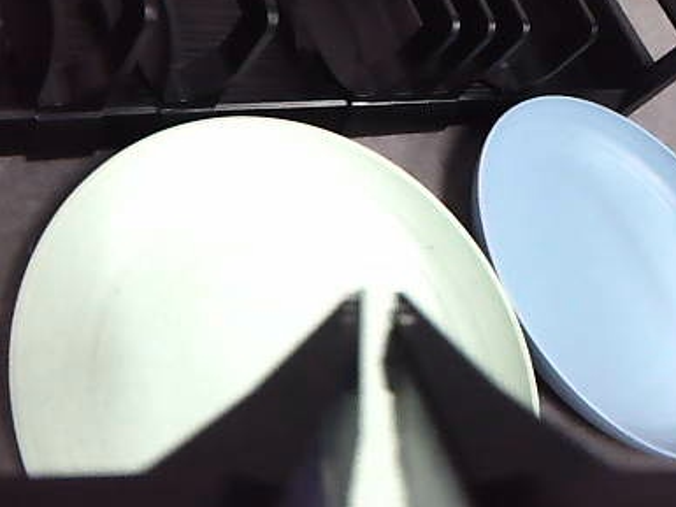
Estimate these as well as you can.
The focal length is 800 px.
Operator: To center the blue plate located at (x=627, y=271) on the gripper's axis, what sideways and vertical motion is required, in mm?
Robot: right 138 mm, down 140 mm
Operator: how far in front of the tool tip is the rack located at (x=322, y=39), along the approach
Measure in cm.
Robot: approx. 26.8 cm
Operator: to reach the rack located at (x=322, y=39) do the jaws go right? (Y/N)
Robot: N
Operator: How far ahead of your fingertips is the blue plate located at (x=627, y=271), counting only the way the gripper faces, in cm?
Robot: approx. 27.6 cm
